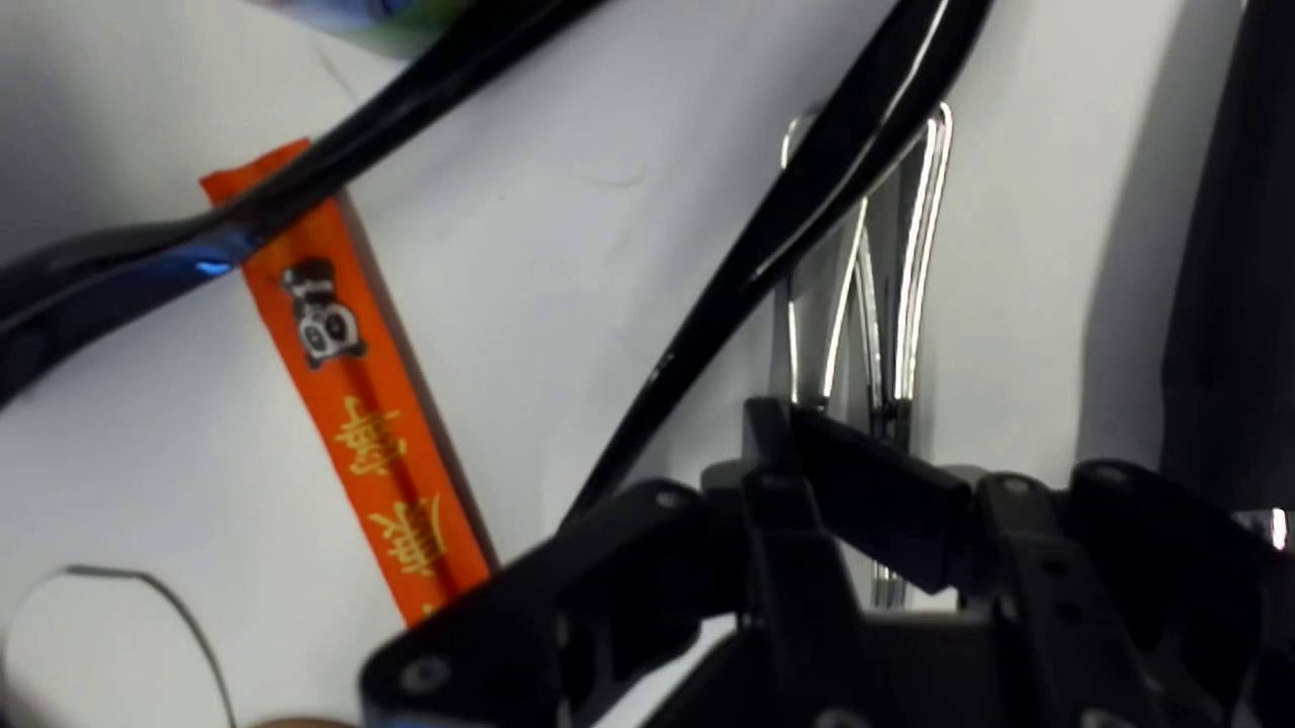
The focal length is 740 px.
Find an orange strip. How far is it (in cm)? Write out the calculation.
Position in the image: (321, 314)
Opposite edges: (321, 432), (415, 393)
Size in pixels = √((415 - 321)² + (432 - 393)²) = 102 px
Actual size ≈ 2.4 cm
Depth = focal length × actual size / size in pixels = 740 × 2.4 / 102 = 17.4 cm
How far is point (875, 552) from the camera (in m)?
0.132
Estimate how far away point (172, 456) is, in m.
0.182
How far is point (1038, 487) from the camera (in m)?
0.121
